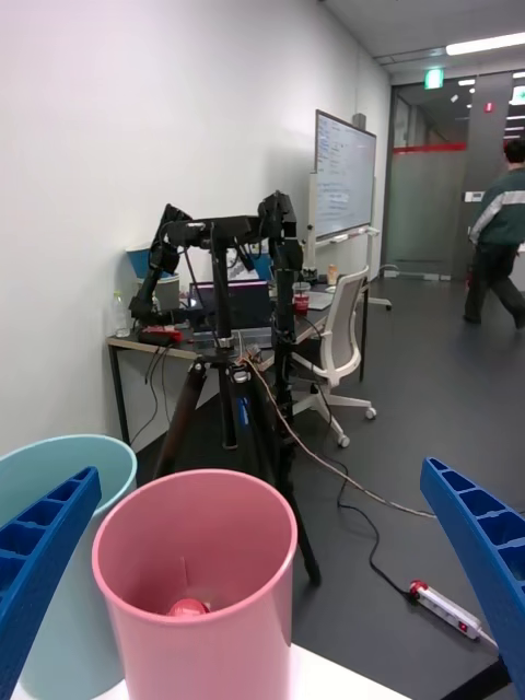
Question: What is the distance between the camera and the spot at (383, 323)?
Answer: 435.8 centimetres, roughly.

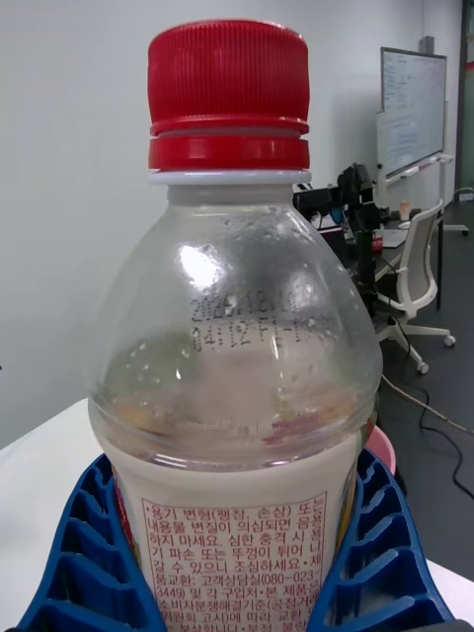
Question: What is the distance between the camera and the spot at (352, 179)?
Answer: 80.9 centimetres, roughly.

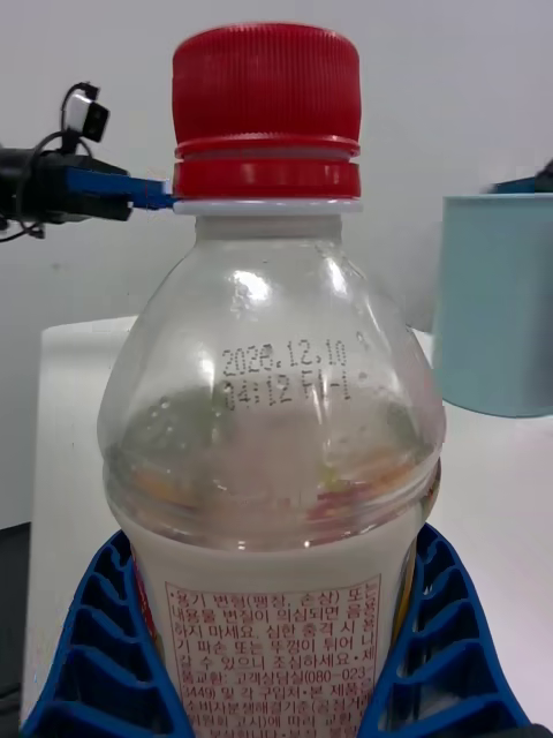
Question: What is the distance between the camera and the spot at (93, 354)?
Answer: 71.0 centimetres, roughly.

